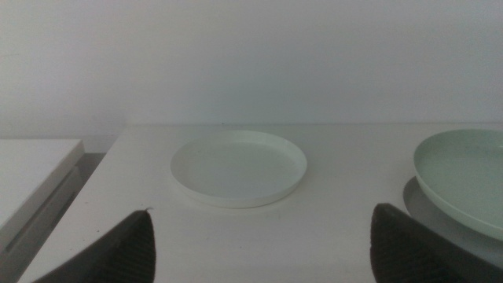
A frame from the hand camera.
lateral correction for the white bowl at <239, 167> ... left
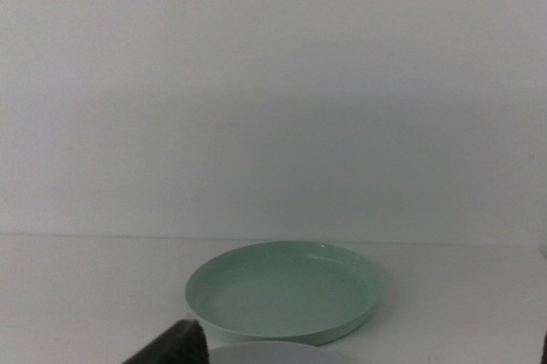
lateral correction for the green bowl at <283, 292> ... left
